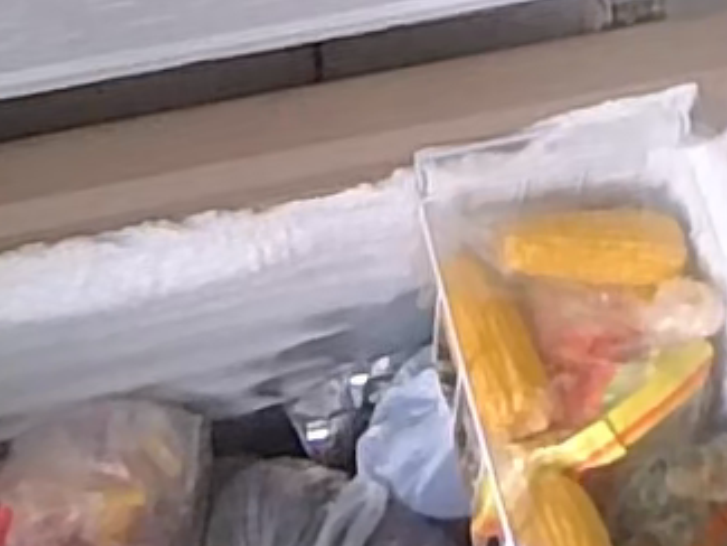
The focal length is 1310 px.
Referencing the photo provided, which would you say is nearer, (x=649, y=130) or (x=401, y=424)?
(x=649, y=130)

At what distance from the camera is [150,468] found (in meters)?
1.01

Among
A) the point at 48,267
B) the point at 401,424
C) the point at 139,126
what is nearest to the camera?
the point at 48,267

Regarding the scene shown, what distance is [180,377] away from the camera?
3.422ft

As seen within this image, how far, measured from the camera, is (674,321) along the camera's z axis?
79.8 centimetres

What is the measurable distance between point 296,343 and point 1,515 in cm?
25.8

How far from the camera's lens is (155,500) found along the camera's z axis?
102.2 centimetres

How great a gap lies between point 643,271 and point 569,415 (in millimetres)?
103

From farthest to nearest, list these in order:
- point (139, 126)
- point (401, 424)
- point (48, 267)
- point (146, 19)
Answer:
1. point (401, 424)
2. point (139, 126)
3. point (48, 267)
4. point (146, 19)

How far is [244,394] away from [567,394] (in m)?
0.36

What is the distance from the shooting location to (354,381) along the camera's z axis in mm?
1107

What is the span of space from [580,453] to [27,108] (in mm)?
415

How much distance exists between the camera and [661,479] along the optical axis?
781mm

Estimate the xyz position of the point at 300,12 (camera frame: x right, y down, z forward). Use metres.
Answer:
(-0.033, -0.136, 0.692)

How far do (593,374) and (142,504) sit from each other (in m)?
0.39

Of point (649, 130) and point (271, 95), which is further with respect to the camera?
point (271, 95)

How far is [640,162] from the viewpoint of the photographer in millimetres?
840

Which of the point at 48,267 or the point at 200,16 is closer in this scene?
the point at 200,16

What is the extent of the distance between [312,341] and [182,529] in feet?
0.61

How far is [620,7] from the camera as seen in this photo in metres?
0.83

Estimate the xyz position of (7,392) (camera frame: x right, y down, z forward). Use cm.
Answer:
(-26.4, 8.9, 97.7)

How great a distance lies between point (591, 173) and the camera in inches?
33.05

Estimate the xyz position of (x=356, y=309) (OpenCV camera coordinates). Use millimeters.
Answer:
(-5, 28, 1005)
